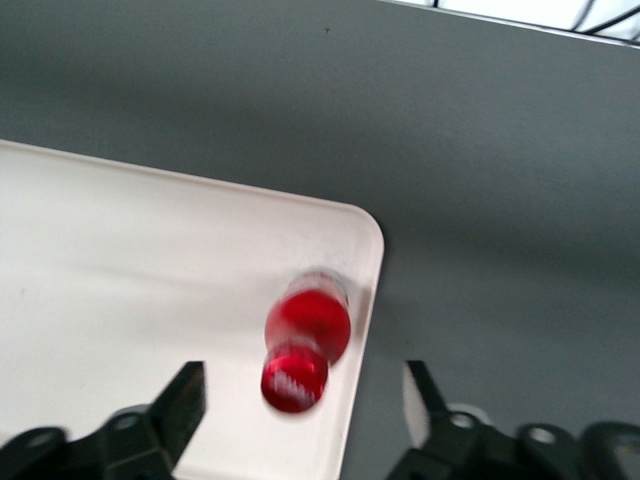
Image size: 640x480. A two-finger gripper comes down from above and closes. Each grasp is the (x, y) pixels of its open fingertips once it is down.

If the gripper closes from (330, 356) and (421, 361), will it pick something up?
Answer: No

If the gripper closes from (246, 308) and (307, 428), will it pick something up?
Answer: Yes

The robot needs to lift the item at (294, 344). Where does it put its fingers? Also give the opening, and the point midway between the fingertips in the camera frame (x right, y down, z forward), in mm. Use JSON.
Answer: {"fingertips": [[249, 349], [346, 369]], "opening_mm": 52, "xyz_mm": [-14, 62, 200]}

